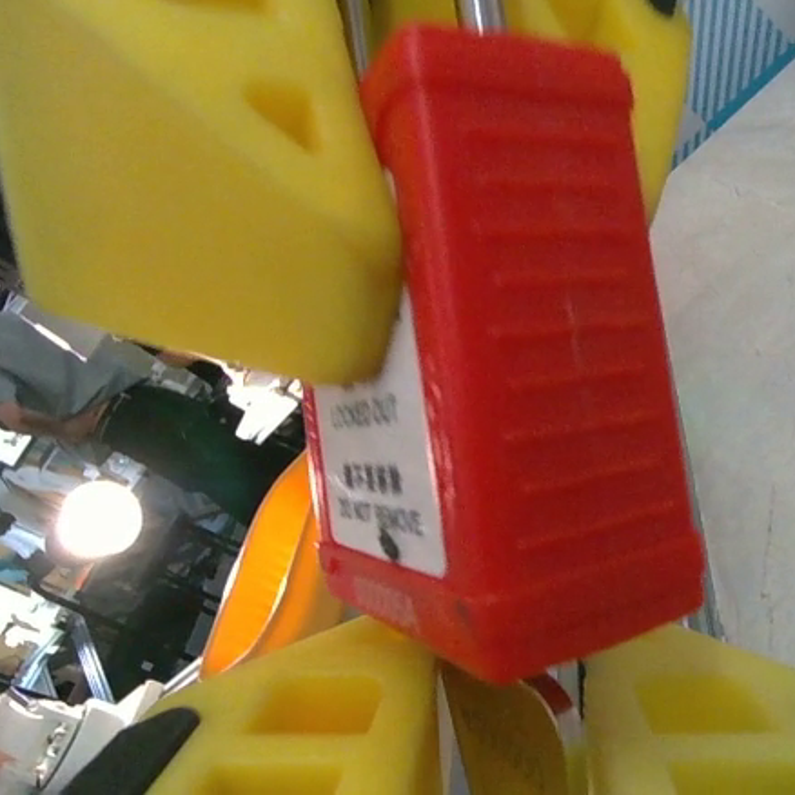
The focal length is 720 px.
**Picture a shutter sliding down over the image from the top. Which gets covered first: the white label @ (378,469) or the red padlock @ (523,342)?
[1] the red padlock
[2] the white label**
[1] the red padlock

**Would the red padlock @ (523,342) lead if the key @ (505,736) and the red padlock @ (523,342) got reeled in toward the camera together?
[1] yes
[2] no**
[1] yes

**If the image were rotated 90 degrees counterclockwise, would the white label @ (378,469) be below or above the key @ (505,736)?
[1] below
[2] above**
[1] below

**In a re-render with exponential distance fog, which would show weaker contrast, the key @ (505,736) or the red padlock @ (523,342)?
[1] the key
[2] the red padlock**
[1] the key

**If this image were mirrored left-to-right, would the white label @ (378,469) then be to the left or right of the key @ (505,736)?
[1] left
[2] right**
[2] right

**Rotate this image 180 degrees: would the red padlock @ (523,342) then appear higher than the white label @ (378,469)?
[1] yes
[2] no**
[2] no

